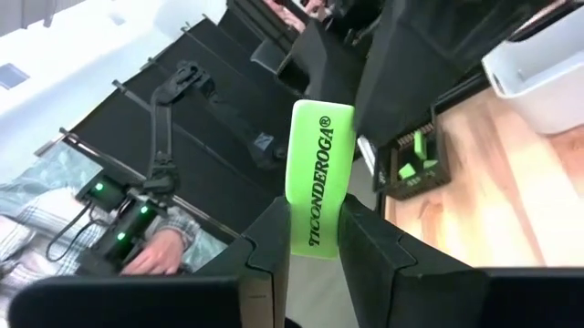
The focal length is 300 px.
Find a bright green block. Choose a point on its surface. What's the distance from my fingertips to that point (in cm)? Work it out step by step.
Where the fingertips would meet: pixel (318, 212), depth ≈ 10.9 cm
Bright green block: pixel (319, 173), depth ≈ 9.5 cm
Forward = object depth - fingertip depth = 9.5 - 10.9 = -1.4 cm
Right of the fingertips ≈ -0.1 cm
Down from the fingertips ≈ -1.5 cm
Straight-line distance = √(forward² + right² + down²) = √((-1.4)² + (-0.1)² + (-1.5)²) = 2.1 cm
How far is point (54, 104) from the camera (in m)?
2.688
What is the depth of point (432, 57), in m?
0.088
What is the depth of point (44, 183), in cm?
179.9
